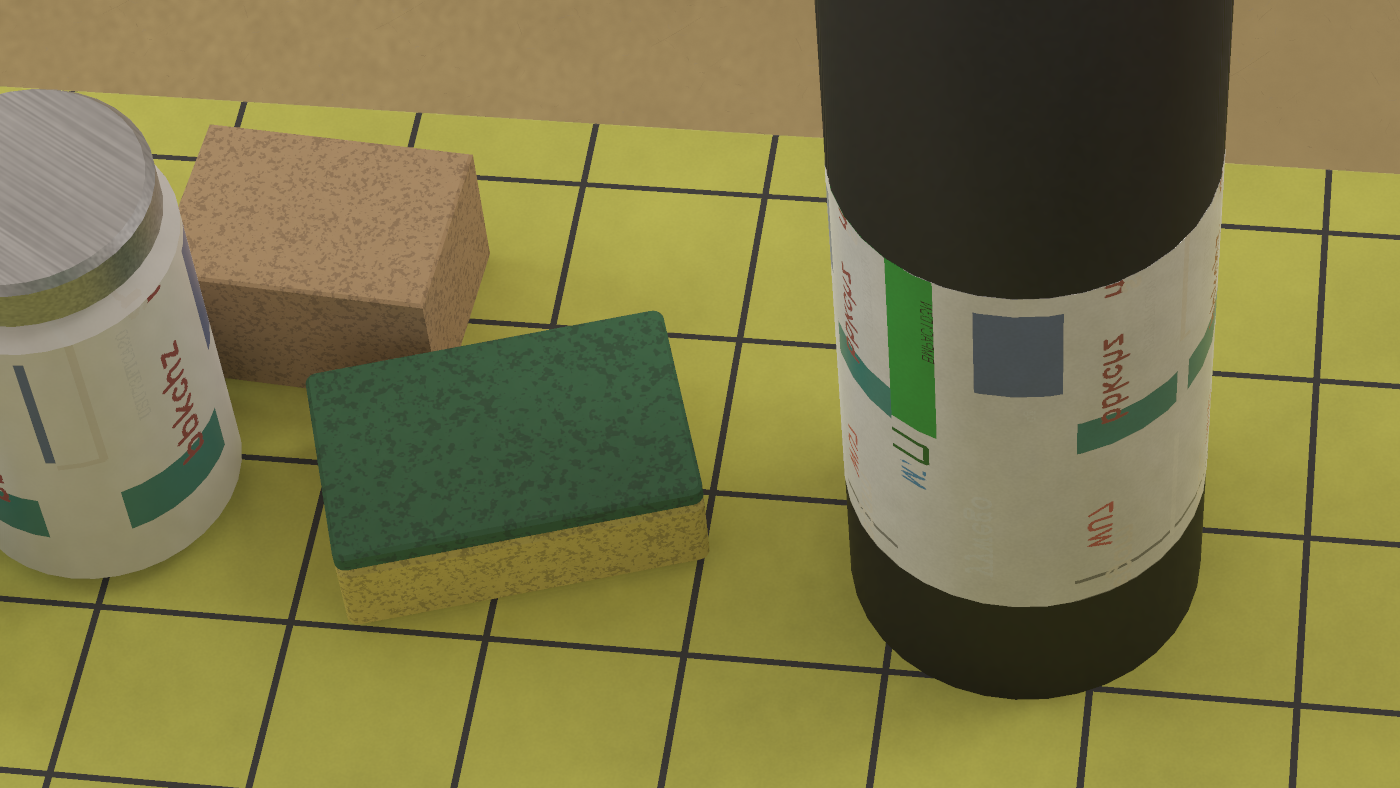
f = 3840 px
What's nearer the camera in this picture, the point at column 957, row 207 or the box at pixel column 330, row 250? point at column 957, row 207
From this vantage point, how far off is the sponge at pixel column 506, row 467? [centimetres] 95.7
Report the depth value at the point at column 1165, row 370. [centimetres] 85.6
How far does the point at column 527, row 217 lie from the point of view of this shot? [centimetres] 104.8
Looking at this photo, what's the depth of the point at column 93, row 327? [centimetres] 90.5
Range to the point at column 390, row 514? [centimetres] 95.1
